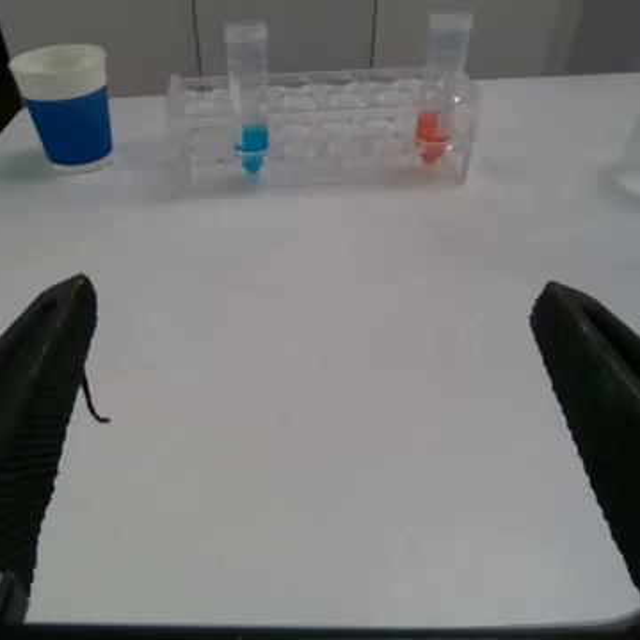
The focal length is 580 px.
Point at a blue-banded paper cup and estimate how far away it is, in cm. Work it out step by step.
Pixel: (59, 72)
Edges: (56, 47), (65, 171)
Span in the image = sqrt((65 - 56)^2 + (171 - 47)^2) = 124 px
Physical span: about 10.3 cm
Depth = focal length * physical span / span in the image = 580 * 10.3 / 124 = 48.2 cm
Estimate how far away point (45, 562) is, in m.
0.236
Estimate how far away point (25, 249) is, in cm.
41.8
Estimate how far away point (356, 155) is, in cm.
46.0
